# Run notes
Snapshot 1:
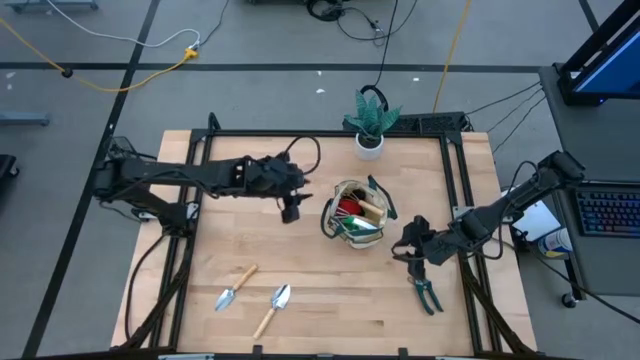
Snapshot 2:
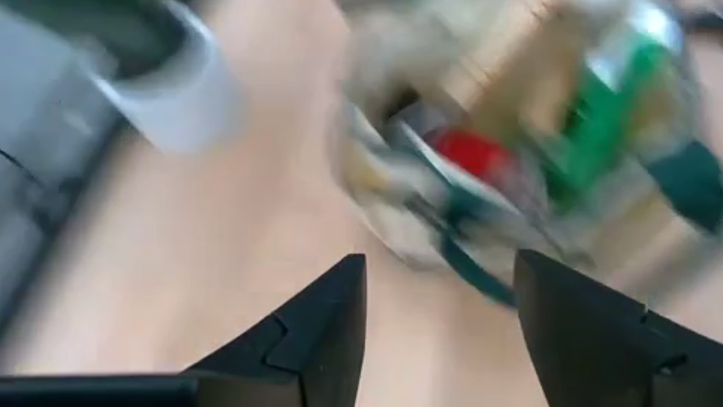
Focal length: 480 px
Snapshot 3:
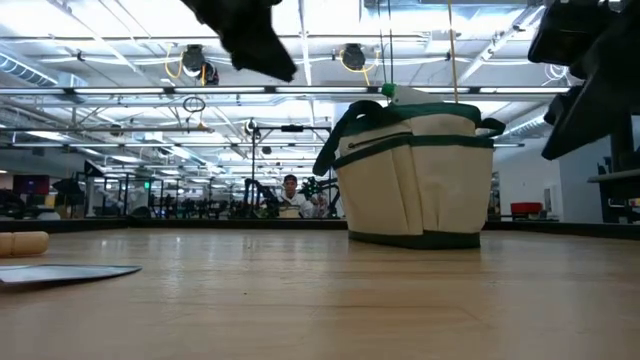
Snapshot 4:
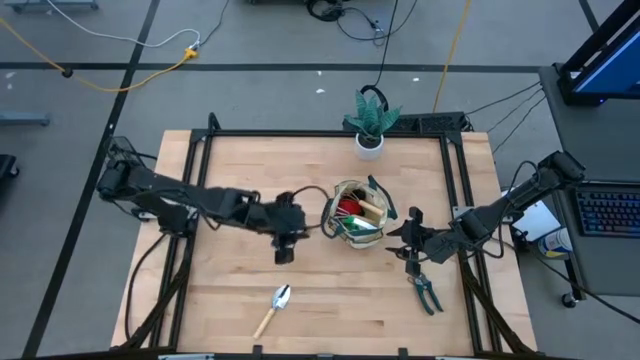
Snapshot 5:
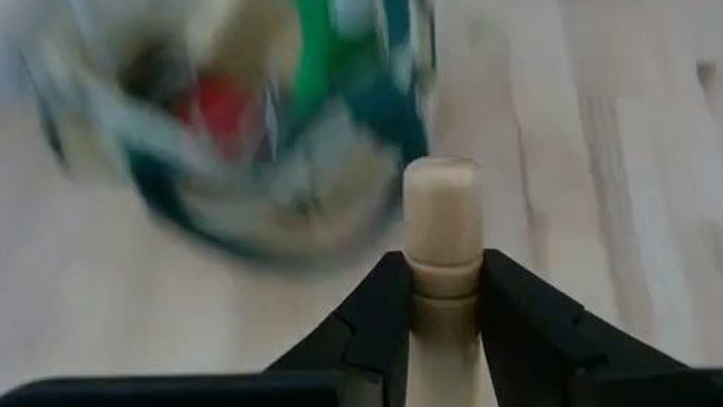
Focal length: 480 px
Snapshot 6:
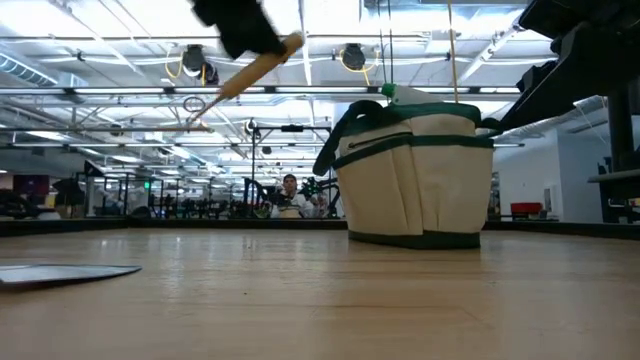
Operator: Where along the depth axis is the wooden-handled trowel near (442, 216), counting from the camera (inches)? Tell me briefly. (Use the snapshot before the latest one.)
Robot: It's roughly 3.8 inches from the lens.
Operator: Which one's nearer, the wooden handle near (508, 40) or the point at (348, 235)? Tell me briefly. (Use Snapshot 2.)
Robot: The nearer one is the wooden handle near (508, 40).
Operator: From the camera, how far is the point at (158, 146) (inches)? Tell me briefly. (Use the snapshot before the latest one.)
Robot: Looks like 8.0 inches.
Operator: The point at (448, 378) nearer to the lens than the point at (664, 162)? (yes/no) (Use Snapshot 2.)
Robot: no
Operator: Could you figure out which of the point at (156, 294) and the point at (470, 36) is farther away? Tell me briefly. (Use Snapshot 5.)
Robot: My answer is the point at (470, 36).
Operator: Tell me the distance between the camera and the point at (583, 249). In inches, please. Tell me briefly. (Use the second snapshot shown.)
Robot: 8.7 inches, roughly.
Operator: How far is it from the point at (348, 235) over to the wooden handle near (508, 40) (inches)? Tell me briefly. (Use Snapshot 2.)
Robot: 6.9 inches or so.
